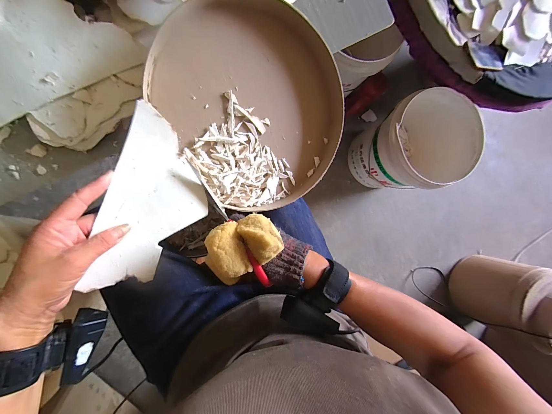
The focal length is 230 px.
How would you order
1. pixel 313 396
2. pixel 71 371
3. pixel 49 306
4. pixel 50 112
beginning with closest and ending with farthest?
pixel 313 396
pixel 49 306
pixel 71 371
pixel 50 112

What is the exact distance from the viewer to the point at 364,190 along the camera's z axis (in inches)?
38.97

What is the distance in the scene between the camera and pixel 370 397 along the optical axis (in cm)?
17.3

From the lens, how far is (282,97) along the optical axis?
0.40 meters

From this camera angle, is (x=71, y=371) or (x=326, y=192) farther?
(x=326, y=192)

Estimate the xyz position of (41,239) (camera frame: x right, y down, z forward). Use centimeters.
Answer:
(-22.4, 3.1, 22.2)

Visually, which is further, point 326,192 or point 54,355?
point 326,192

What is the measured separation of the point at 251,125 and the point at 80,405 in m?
0.95

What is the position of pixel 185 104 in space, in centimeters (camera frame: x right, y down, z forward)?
(-13.5, -15.3, 34.6)

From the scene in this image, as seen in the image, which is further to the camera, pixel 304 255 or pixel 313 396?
pixel 304 255

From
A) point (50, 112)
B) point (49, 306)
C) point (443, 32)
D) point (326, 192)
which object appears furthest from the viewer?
point (326, 192)

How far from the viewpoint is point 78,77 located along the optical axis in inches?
12.33

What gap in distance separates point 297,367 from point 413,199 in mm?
1049

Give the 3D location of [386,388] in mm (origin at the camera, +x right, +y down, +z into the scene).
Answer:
(84, 138, 177)

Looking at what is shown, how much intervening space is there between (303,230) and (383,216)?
700 millimetres

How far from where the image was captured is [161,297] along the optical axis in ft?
1.31

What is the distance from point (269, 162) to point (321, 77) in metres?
0.17

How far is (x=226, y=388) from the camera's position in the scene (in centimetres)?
19.0

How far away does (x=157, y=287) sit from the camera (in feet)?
1.33

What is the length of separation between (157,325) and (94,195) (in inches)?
9.78

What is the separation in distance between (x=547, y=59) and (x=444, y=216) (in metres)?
0.59

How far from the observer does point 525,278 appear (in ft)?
2.49

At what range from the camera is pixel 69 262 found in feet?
0.72
